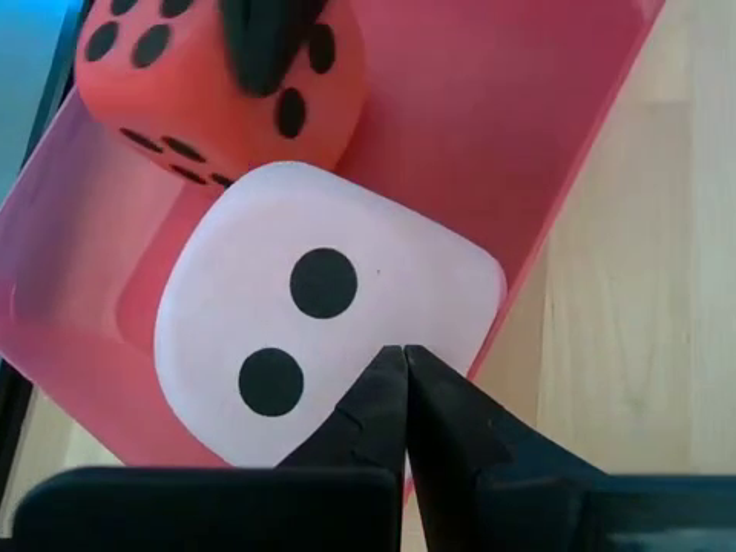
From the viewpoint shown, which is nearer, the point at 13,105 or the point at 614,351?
the point at 614,351

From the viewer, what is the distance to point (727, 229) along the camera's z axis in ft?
0.60

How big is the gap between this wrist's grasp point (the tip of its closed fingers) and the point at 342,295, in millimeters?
22

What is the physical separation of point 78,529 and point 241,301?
89 mm

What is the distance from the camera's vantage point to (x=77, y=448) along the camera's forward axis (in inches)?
9.12

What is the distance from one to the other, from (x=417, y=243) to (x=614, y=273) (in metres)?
0.10

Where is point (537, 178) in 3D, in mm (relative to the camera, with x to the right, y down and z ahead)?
(68, -39, 204)

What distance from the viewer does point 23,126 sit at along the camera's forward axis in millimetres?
1611

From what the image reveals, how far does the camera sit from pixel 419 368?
92mm

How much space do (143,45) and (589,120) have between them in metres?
0.17

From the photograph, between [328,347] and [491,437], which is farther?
[328,347]

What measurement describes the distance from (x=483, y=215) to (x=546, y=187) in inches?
1.06

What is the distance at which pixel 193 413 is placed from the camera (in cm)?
12.3

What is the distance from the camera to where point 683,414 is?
17.1 cm

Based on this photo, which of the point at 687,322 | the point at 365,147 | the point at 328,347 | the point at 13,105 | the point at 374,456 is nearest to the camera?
the point at 374,456

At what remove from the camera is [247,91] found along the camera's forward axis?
13.4 cm

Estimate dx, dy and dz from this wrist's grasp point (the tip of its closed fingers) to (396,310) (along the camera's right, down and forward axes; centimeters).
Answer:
(0.0, -1.2, 0.8)

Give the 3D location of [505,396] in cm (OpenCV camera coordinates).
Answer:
(5.1, 4.5, 18.8)

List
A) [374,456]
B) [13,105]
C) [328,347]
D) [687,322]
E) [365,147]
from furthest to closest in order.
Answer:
[13,105] → [365,147] → [687,322] → [328,347] → [374,456]

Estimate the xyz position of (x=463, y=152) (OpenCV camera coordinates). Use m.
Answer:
(0.040, -0.052, 0.213)

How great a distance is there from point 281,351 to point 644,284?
0.14 metres

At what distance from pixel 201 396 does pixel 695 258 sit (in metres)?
0.17

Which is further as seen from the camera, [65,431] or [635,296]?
[65,431]

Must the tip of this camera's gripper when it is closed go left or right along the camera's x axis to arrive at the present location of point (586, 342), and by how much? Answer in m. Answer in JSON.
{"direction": "right", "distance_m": 0.074}

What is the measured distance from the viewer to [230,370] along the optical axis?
0.402 feet

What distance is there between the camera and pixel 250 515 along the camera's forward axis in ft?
0.12

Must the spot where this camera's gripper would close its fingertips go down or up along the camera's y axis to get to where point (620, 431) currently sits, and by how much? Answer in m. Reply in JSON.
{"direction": "down", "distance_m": 0.034}
